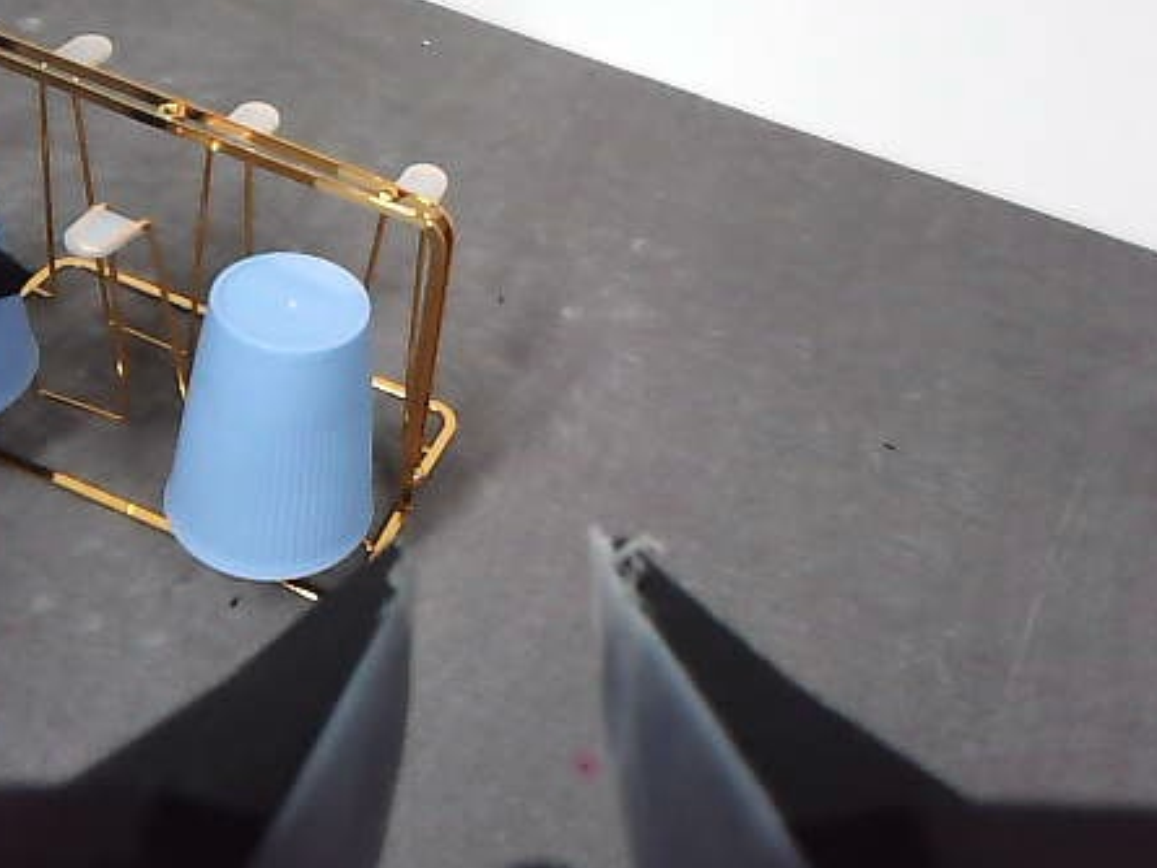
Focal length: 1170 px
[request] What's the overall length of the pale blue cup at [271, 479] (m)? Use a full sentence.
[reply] The true length of the pale blue cup at [271, 479], not its pixel size, is 0.122 metres.
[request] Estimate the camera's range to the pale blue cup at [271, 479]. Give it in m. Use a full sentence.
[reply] The distance between the lens and the pale blue cup at [271, 479] is 0.413 metres.
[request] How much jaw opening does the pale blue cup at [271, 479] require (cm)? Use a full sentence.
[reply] The real-world width of the pale blue cup at [271, 479] is close to 6.6 centimetres.
